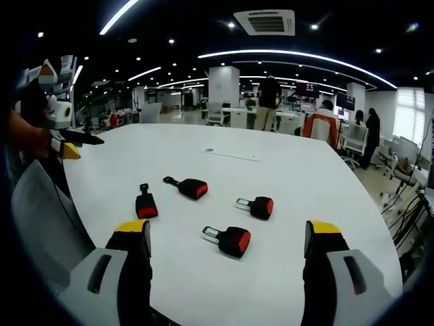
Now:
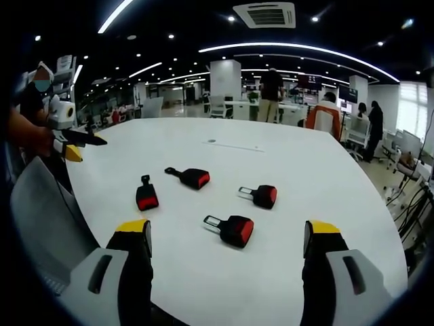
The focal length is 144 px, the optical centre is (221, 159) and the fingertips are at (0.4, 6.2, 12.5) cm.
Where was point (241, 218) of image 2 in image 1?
[238, 229]
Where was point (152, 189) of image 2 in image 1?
[151, 198]
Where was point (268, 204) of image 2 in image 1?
[264, 215]
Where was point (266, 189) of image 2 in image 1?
[263, 201]
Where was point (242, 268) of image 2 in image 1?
[239, 277]
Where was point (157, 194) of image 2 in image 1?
[156, 204]
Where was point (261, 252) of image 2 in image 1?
[258, 261]
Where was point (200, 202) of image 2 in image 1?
[198, 212]
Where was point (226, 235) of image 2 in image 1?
[224, 246]
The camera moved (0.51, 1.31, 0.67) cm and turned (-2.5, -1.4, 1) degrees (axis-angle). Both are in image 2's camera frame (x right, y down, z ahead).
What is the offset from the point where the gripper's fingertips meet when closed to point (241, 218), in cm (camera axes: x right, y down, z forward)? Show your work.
Same point in image 1: (238, 229)
Lens distortion: small
With the camera's turn undone = (238, 229) rotated by (2.5, 1.4, -1) degrees = (242, 221)
Disparity in y = 221 − 218 = 3 px, too small to triangulate
Estimated depth ≈ 23.3 cm
Right of the camera ≈ 3.4 cm
Down from the camera ≈ 10.3 cm
Offset = (right, down, depth) − fingertips = (3.4, 10.3, 23.3) − (0.4, 6.2, 12.5) = (3.0, 4.1, 10.8) cm
Between the fingers? no
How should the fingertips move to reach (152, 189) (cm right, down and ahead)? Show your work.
Same point in image 1: (151, 198)
Lens distortion: too large to triangulate
Estimated depth ≈ 30.8 cm
Right of the camera ≈ -16.4 cm
Down from the camera ≈ 7.1 cm
Offset = (right, down, depth) − fingertips = (-16.4, 7.1, 30.8) − (0.4, 6.2, 12.5) = (-16.8, 0.9, 18.3) cm
Between the fingers? no
